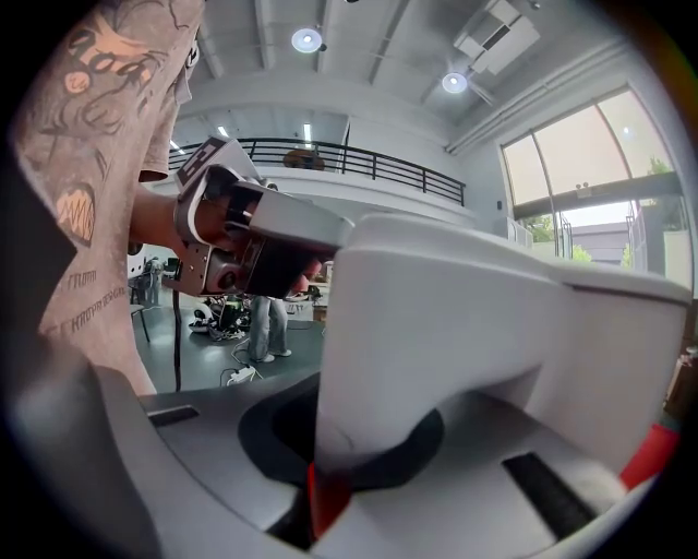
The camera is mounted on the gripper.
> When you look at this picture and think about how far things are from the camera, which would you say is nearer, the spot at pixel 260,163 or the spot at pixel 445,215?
The spot at pixel 260,163.
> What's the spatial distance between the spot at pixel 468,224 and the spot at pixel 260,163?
About 4.09 m.
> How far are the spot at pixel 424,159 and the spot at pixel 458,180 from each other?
About 0.89 m.
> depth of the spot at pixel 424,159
About 2.80 m.
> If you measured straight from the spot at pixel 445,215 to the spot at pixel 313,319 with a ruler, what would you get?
About 3.05 m.
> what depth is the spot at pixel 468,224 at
About 2.80 m.
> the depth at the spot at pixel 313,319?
About 2.68 m.
